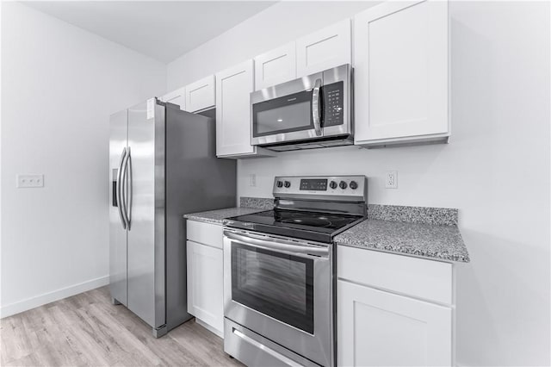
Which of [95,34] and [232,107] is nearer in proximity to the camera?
[232,107]

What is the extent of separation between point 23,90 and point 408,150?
337 centimetres

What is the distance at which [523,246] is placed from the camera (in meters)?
1.36

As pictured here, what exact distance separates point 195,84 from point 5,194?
6.39 feet

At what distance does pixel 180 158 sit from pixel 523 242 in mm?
2275

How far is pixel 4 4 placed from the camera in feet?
7.49

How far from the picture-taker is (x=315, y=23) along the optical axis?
2.12 meters

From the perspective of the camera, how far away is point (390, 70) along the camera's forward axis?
4.64ft

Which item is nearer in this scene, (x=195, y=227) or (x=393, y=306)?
(x=393, y=306)

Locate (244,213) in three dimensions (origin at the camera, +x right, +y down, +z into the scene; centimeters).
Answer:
(-27, 25, 215)

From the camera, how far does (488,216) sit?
4.72 ft

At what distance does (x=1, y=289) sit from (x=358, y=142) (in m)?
3.25

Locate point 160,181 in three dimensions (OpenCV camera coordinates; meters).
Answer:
(-0.88, -0.02, 1.93)

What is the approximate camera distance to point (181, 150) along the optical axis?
2059 mm

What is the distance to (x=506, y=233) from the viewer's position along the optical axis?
1.40 m

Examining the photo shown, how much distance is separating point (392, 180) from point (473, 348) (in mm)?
1084

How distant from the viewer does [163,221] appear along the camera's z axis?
1964 millimetres

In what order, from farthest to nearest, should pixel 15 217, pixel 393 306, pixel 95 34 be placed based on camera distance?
pixel 95 34 > pixel 15 217 > pixel 393 306

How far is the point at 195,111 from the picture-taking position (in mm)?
2566

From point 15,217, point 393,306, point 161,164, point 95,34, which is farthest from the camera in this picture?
point 95,34

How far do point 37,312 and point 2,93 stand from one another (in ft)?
6.56

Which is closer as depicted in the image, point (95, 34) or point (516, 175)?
point (516, 175)

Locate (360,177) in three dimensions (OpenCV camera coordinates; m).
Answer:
(0.60, -0.04, 1.80)
